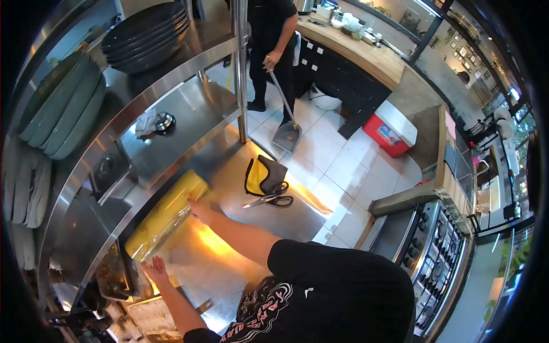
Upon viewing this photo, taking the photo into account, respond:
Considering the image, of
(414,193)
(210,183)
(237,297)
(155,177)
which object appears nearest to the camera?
(155,177)

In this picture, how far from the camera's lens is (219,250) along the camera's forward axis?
0.614 metres

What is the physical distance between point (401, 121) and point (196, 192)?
6.601 feet

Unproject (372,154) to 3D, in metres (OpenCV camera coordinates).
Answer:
(1.125, -0.184, 1.723)

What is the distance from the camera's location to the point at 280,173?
2.430 ft

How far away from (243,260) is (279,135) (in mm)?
1225

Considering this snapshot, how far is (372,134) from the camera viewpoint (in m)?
1.721

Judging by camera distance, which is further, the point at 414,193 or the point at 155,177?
the point at 414,193

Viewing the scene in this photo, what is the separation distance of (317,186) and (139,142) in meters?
1.425

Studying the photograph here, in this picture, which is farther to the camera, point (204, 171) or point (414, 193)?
point (414, 193)

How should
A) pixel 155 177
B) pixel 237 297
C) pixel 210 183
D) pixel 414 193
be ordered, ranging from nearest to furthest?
pixel 155 177 < pixel 237 297 < pixel 210 183 < pixel 414 193

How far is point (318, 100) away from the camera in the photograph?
1.863 metres

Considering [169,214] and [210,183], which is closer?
[169,214]

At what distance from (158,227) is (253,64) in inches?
52.74

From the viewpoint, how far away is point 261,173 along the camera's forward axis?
733 millimetres

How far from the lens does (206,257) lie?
1.950 feet

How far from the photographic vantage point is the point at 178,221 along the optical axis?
56.2cm

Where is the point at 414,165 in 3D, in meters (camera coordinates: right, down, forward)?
(1.868, -0.072, 1.724)

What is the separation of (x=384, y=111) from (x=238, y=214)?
1766 millimetres

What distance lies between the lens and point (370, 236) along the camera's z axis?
1.282m

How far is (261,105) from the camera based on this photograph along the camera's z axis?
1.652m

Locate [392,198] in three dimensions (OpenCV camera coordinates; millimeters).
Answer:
(1026, 234, 1218)

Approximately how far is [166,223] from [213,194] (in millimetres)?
233
